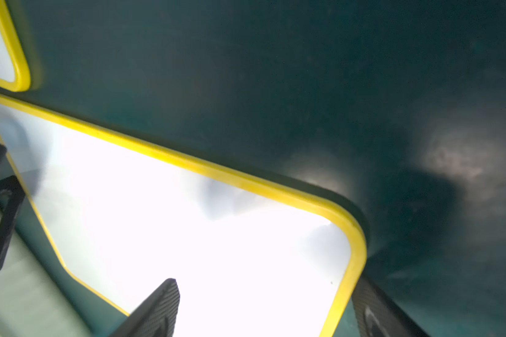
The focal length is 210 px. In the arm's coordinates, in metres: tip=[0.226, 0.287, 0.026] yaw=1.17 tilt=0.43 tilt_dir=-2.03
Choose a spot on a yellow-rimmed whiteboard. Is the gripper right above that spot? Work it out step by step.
Yellow-rimmed whiteboard: pixel (146, 214)
Where the gripper would land: (273, 266)
Gap right in the picture ≈ -0.089 m
Gap up in the picture ≈ 0.007 m
Picture right, in the arm's axes = (cos(yaw), sin(yaw)) = (cos(1.17), sin(1.17)) = (0.390, 0.921)
Picture up, in the arm's axes = (-sin(yaw), cos(yaw)) = (-0.921, 0.390)
Move = gap right · picture right + gap up · picture up = -0.089 · (0.390, 0.921) + 0.007 · (-0.921, 0.390) = (-0.041, -0.079) m
New position = tip + move = (0.226, 0.287) + (-0.041, -0.079) = (0.185, 0.208) m
Distance to move = √((-0.041)² + (-0.079)²) = 0.089 m
Lined up (within 0.02 m)? 0.089 ≥ 0.02, so no
